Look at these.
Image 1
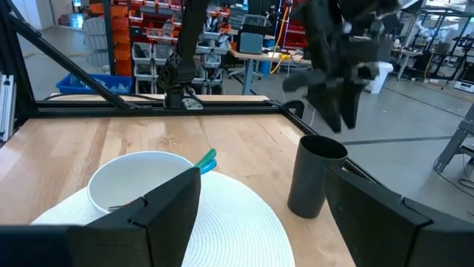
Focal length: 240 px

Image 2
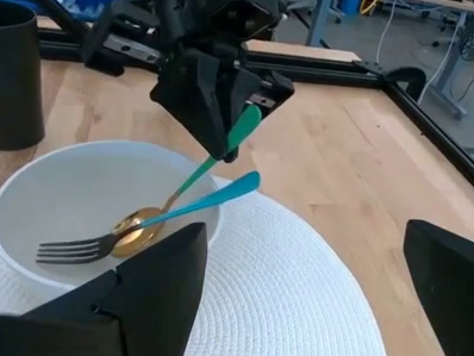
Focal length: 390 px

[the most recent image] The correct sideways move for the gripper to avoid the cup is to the right.
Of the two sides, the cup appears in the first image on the right.
